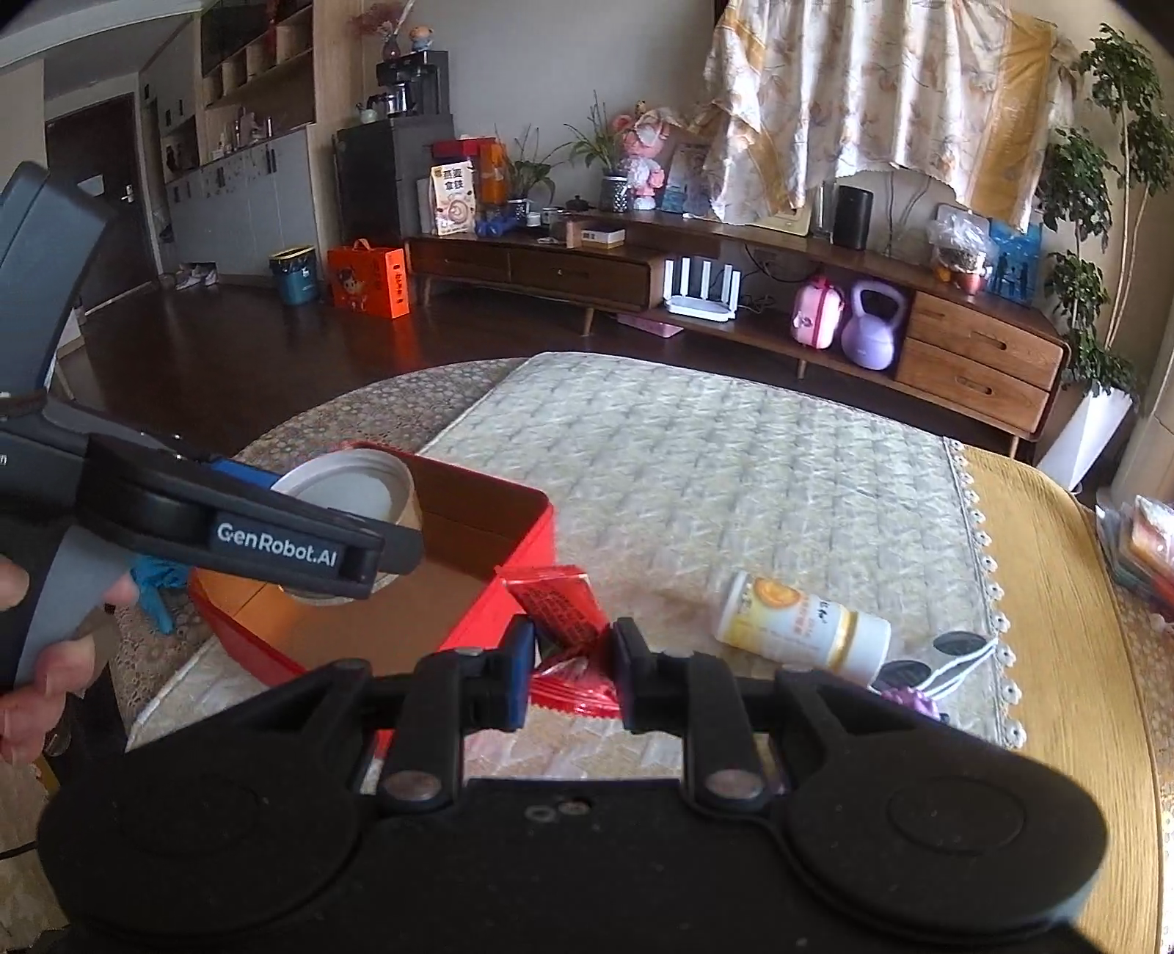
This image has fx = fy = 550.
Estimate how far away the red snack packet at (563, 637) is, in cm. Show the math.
Actual size ~ 4.0 cm
Opposite edges: (545, 567), (584, 714)
Size in the image = sqrt((584 - 545)**2 + (714 - 567)**2) = 152 px
Distance = focal length * actual size / size in the image = 550 * 4.0 / 152 = 14.5 cm
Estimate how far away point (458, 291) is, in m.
2.413
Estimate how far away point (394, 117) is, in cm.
179.7
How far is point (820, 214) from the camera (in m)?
1.505
